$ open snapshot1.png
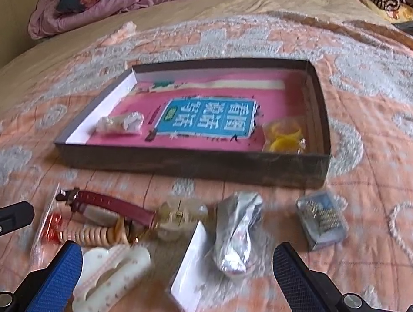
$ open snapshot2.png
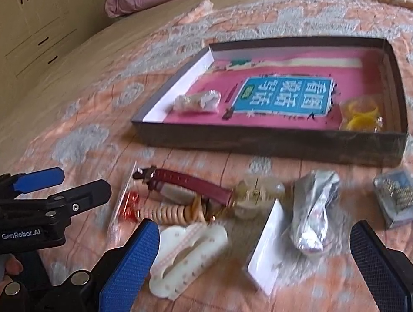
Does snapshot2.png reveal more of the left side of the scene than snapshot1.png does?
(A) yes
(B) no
(A) yes
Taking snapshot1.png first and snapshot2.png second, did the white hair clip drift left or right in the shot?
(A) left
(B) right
(B) right
